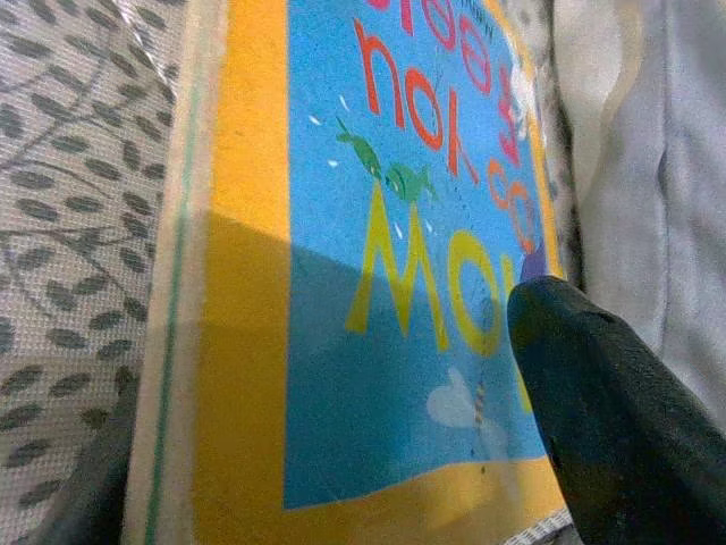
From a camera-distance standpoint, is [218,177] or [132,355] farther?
[132,355]

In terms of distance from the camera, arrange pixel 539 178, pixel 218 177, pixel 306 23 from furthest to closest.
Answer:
pixel 539 178, pixel 306 23, pixel 218 177

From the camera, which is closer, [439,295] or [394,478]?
[394,478]

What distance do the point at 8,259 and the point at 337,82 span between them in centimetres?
6.7

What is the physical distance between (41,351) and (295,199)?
5.2cm

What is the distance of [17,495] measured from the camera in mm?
75

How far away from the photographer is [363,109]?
0.095 meters

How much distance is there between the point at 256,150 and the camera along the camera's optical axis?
0.070m

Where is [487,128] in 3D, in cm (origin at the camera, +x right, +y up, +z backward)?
(3.8, 4.6, -14.9)

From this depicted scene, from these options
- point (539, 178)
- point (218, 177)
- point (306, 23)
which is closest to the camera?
point (218, 177)

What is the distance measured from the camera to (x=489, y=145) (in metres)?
0.147

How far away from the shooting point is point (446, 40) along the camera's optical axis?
0.436 feet

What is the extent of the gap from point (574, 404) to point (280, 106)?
0.069m

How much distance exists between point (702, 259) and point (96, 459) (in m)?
0.205

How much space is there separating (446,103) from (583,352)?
8.2 cm

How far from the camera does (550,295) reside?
0.285 ft

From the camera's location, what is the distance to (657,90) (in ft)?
0.633

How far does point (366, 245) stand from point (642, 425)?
0.051 m

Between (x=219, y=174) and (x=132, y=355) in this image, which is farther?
(x=132, y=355)

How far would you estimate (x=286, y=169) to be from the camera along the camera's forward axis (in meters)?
0.074

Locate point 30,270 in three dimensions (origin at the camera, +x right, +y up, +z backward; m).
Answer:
(-0.060, 0.000, -0.082)

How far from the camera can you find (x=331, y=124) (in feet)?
0.283

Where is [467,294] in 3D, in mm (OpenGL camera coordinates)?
(24, -6, -112)
